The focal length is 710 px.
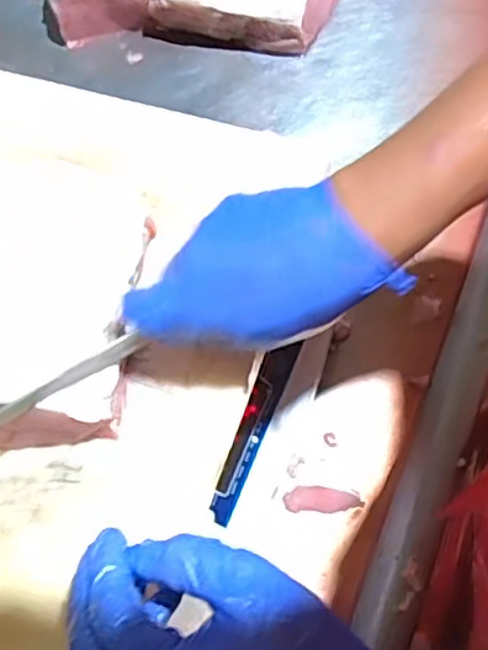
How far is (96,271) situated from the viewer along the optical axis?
1.411 feet

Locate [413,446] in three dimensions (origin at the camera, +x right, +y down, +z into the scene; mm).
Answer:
(141, 100, 571)

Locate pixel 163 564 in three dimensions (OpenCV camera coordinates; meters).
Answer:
(-0.033, 0.103, 0.312)

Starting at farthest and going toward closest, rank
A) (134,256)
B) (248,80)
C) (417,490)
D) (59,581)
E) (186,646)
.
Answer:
(248,80)
(417,490)
(134,256)
(59,581)
(186,646)

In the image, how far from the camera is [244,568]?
0.31 meters

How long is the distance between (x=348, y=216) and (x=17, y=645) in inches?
10.87

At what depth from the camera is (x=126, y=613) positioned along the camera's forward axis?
295 mm

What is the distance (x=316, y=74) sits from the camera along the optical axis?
74.8 centimetres

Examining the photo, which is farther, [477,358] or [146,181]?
[477,358]

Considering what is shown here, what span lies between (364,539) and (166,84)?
1.639ft

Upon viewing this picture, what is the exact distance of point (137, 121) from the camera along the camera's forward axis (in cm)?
49.8

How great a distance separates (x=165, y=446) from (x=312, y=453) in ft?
0.39

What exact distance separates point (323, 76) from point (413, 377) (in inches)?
13.79

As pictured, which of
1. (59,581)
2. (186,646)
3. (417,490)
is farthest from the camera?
(417,490)

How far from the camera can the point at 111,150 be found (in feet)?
1.58

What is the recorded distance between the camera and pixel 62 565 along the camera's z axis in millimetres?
395

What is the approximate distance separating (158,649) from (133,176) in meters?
0.30

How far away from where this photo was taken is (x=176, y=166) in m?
0.48

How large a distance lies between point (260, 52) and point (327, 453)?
0.44 m

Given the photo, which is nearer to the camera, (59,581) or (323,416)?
(59,581)

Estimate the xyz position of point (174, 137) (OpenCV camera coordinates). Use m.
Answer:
(-0.046, -0.129, 0.490)

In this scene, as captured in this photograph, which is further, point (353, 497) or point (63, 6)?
point (63, 6)

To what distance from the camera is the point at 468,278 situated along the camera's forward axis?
2.029 ft
